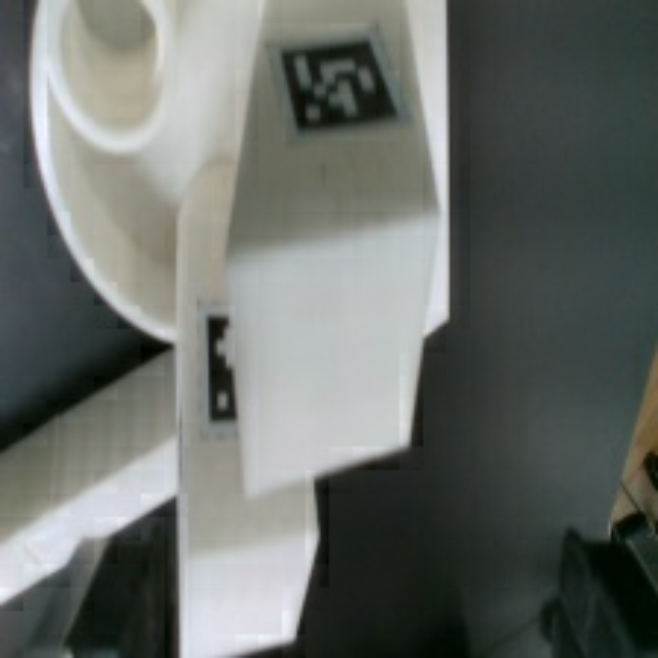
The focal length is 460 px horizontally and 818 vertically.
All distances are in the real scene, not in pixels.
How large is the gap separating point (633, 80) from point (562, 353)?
0.107 meters

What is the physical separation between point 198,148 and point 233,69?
20 millimetres

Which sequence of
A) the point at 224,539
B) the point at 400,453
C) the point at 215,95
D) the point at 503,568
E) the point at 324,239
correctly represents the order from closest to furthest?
the point at 324,239 → the point at 224,539 → the point at 215,95 → the point at 400,453 → the point at 503,568

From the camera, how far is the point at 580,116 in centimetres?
21.6

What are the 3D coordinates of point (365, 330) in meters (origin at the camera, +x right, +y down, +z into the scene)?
(0.006, 0.001, 0.082)

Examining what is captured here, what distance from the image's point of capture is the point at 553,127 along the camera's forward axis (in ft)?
0.703

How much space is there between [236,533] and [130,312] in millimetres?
63

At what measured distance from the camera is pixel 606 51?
20.5 centimetres

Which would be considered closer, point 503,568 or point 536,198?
point 536,198

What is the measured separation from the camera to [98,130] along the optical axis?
0.125 m

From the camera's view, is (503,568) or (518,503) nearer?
(518,503)

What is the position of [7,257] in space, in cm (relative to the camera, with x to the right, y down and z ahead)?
(-11.9, -1.4, 17.0)

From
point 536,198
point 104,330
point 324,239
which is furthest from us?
point 536,198

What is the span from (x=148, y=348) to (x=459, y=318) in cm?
15.7

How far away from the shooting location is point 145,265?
167 mm

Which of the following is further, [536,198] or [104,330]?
[536,198]

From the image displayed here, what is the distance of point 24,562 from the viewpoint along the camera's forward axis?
0.190 m

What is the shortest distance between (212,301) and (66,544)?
0.354ft

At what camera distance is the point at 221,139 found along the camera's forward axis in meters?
0.160

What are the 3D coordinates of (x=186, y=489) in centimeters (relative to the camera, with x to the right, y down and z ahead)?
(-3.8, 2.4, 12.0)

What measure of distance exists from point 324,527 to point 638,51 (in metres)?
0.222

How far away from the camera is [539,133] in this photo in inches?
8.40

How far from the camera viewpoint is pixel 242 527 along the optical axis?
122mm
